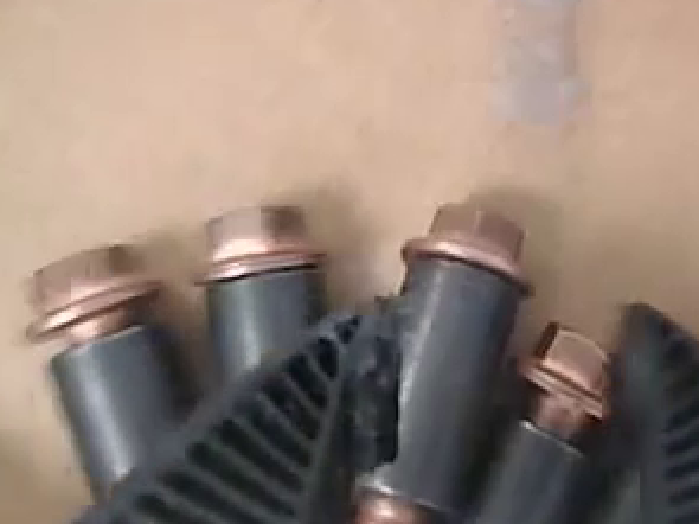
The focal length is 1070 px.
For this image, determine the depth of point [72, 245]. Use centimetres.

Depth: 19.5 centimetres.

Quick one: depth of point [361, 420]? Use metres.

The depth is 0.123 metres.

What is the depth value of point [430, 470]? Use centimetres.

About 16.6 centimetres from the camera.

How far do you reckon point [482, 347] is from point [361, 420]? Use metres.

roughly 0.049 metres

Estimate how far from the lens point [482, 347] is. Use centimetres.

I'd estimate 16.8 centimetres.

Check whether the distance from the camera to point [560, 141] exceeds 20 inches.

No.

